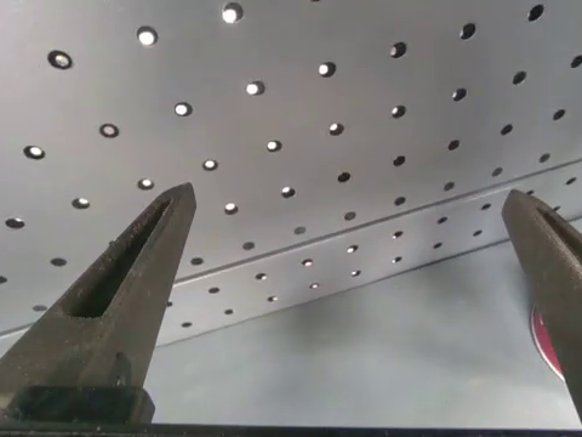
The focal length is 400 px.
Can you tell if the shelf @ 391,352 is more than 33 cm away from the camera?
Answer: No.
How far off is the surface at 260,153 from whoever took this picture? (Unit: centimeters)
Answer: 14.7
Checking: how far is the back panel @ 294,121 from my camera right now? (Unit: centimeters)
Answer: 14.0
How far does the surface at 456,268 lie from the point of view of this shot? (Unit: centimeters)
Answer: 22.6
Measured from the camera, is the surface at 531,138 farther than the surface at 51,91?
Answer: Yes.
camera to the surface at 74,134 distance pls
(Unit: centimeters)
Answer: 12.8
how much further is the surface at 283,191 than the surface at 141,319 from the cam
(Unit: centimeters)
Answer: 7.4
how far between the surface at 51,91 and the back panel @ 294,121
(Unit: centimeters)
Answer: 7.3
